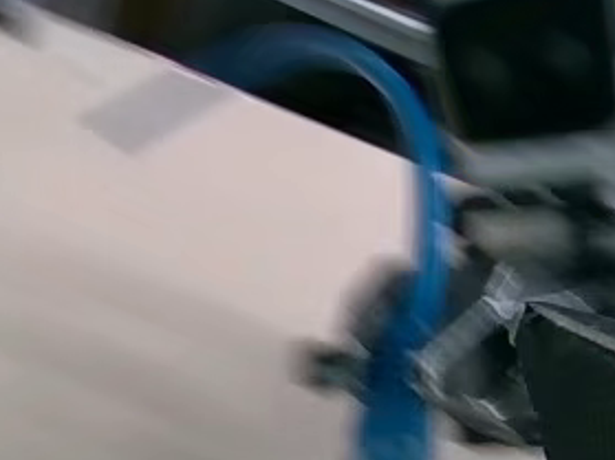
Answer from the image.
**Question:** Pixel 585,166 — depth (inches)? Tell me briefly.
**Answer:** Pixel 585,166 sits about 8.6 inches away.

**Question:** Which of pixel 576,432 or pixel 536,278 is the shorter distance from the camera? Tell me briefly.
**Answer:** Pixel 576,432, it seems.

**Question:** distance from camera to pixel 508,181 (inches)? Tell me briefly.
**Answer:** 9.1 inches.

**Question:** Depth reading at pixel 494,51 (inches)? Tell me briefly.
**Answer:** Roughly 8.5 inches from the viewpoint.

